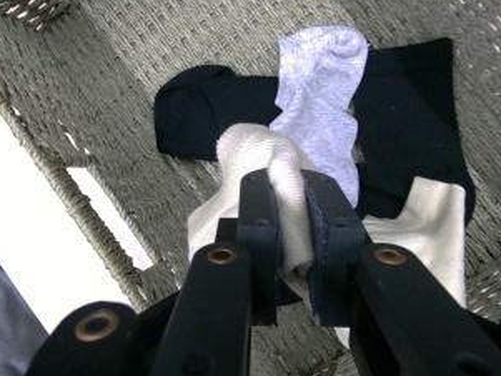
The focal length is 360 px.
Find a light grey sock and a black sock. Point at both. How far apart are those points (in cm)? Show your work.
Light grey sock: pixel (323, 50), depth ≈ 25.6 cm
Black sock: pixel (403, 98), depth ≈ 26.7 cm
Gap in the image plane ≈ 6.9 cm
Depth gap = 26.7 - 25.6 = 1.1 cm
Straight-line distance = sqrt(gap in the image plane^2 + depth gap^2) = sqrt(6.9^2 + 1.1^2) = 7.0 cm
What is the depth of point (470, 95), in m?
0.27
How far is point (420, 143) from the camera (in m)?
0.27
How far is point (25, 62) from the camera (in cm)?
25.7
